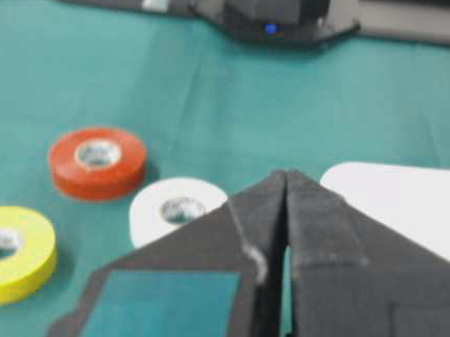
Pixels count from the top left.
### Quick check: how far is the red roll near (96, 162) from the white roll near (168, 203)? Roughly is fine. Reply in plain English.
approx 85 millimetres

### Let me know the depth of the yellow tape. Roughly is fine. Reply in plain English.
Roughly 474 millimetres.

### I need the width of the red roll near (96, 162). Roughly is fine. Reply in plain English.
72 millimetres

